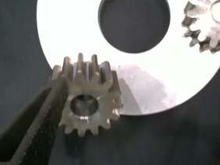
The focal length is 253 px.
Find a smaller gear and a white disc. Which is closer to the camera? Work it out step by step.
Smaller gear: at (89, 103), depth ≈ 14.6 cm
White disc: at (68, 41), depth ≈ 18.0 cm
Comparison: 14.6 < 18.0
Closer: smaller gear
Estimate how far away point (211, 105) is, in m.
0.19
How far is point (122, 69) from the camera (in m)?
0.18
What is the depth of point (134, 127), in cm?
19.0
